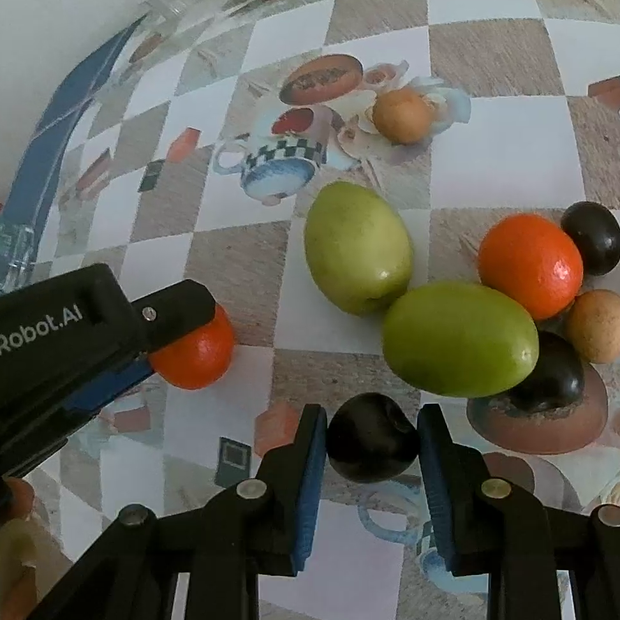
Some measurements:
can you tell me if the small dark plum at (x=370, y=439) is down or up from the orange at (x=530, y=261) in the picture?
down
Reply with right or left: which side of the orange at (x=530, y=261) is the small dark plum on in the image?
left
